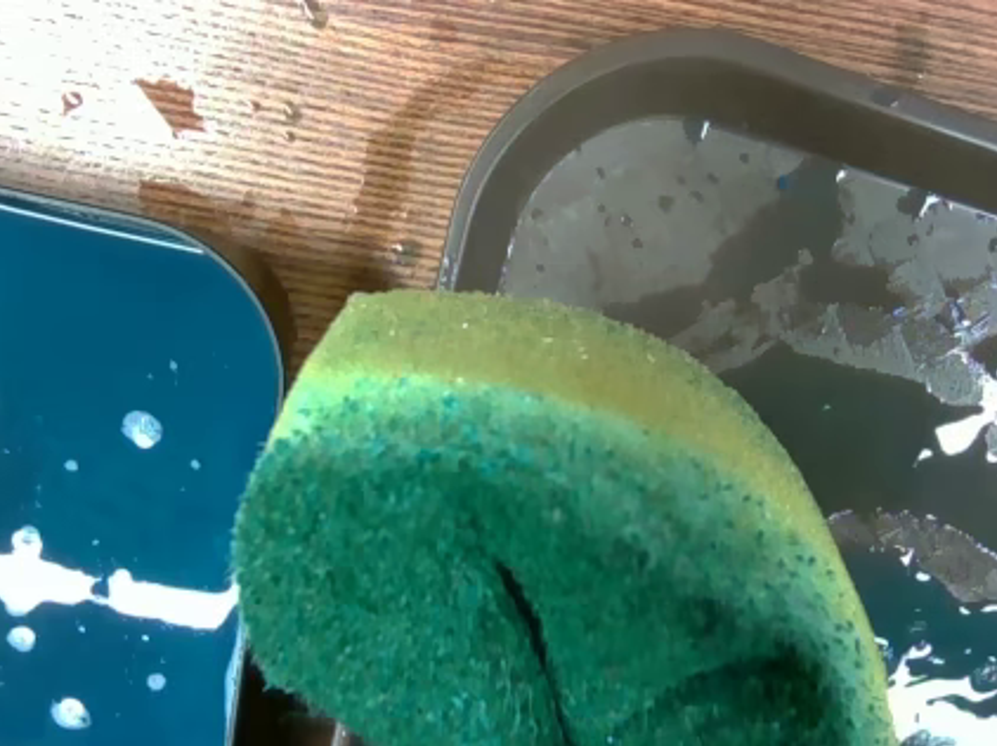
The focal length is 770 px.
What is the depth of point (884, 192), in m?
0.167
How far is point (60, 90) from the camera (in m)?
0.149
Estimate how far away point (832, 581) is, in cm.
7.0
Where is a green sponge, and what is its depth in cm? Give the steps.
Pixel: (549, 593)
Opposite edges: (239, 581), (827, 534)
Size in the image = √((827 − 239)² + (581 − 534)²) = 590 px
Physical size ≈ 5.4 cm
Distance = focal length × physical size ÷ size in the image = 770 × 5.4 ÷ 590 = 7.0 cm
